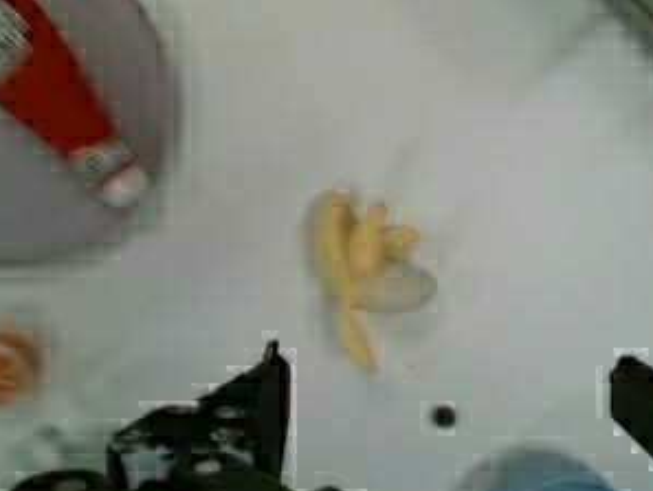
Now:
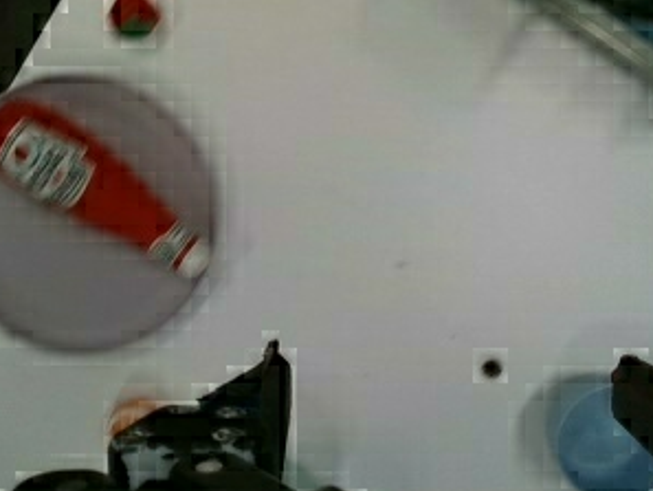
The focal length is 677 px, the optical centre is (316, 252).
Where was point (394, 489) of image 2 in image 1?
out of view
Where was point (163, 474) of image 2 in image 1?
on the gripper
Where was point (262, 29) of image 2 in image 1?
out of view
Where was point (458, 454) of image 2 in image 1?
out of view
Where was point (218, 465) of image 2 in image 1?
on the gripper
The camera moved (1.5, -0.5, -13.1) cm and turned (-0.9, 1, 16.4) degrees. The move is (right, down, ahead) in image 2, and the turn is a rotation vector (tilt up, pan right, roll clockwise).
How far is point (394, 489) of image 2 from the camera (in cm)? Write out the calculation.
Same point in image 1: out of view, so can't triangulate
Depth by eye ≈ 61.9 cm
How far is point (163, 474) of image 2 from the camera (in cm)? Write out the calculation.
Same point in image 1: it moves with the camera, so can't triangulate
Depth by eye ≈ 10.3 cm
